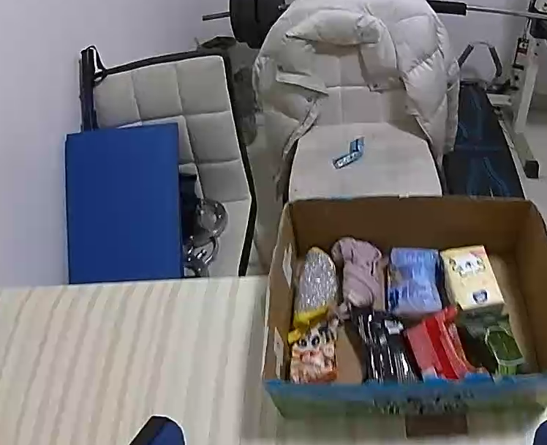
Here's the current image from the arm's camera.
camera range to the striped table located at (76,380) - 58 cm
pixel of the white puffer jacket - (361,65)
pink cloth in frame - 1
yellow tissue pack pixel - (471,277)
